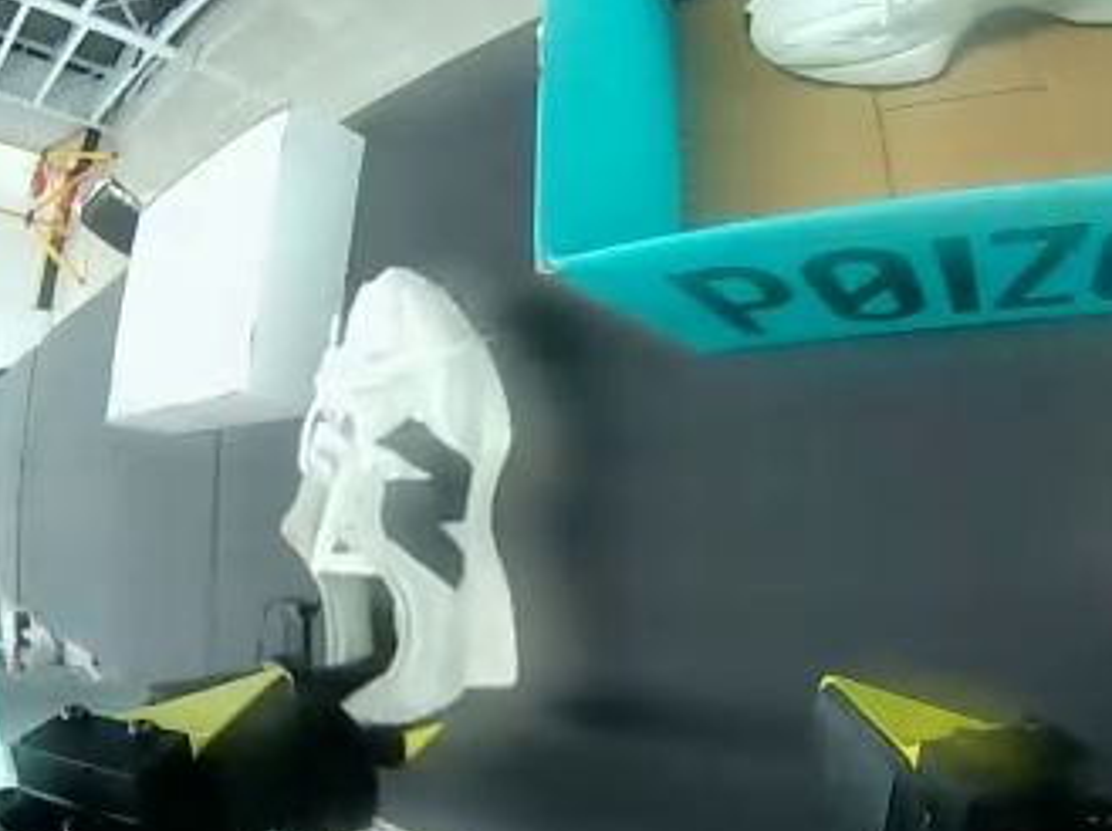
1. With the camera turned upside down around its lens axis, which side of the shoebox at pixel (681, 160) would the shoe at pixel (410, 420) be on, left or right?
right
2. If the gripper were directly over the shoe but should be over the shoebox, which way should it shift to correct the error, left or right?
right
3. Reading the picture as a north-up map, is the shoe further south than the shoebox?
yes
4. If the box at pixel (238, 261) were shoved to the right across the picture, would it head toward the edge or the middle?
the middle
